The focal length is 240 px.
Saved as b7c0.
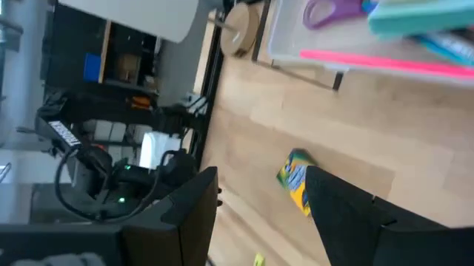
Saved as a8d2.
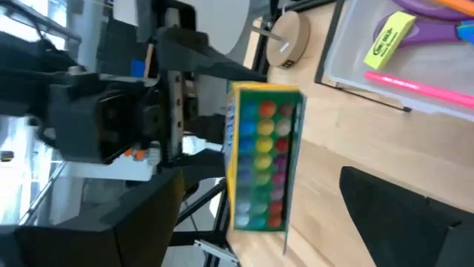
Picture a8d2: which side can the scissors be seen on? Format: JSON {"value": "right"}
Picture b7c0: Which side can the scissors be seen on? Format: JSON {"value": "right"}
